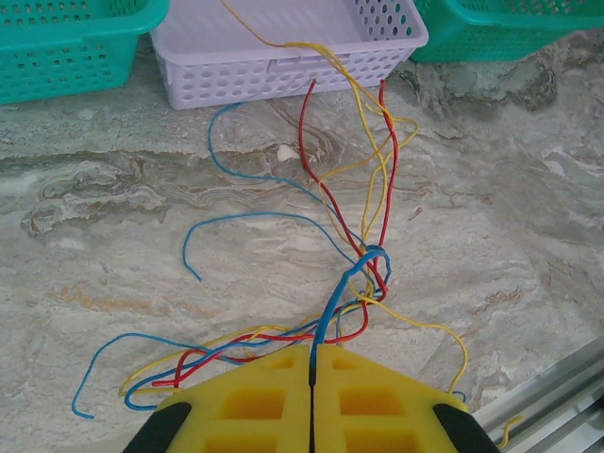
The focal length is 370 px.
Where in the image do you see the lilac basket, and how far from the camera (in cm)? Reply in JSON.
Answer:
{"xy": [283, 71], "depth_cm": 33.0}

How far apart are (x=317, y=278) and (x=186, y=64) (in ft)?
0.67

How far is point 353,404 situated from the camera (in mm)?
70

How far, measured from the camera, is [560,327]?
40.1 cm

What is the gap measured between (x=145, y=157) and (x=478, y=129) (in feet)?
1.25

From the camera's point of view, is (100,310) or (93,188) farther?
(93,188)

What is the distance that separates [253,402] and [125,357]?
243mm

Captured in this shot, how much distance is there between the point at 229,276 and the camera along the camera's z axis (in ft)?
1.02

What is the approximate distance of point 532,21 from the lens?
37.8 cm

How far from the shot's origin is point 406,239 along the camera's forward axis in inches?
14.84

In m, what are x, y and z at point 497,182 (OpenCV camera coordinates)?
(0.228, -0.053, 0.439)

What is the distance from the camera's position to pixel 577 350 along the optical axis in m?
0.40

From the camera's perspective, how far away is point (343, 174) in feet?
1.24

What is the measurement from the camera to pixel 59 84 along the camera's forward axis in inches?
11.35

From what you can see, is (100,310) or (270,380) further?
(100,310)

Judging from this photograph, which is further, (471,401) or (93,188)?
(471,401)

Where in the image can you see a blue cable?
[344,283]

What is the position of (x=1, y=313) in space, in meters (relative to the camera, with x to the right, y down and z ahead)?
(-0.214, 0.061, 0.257)

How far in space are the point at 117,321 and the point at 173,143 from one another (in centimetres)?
15.8
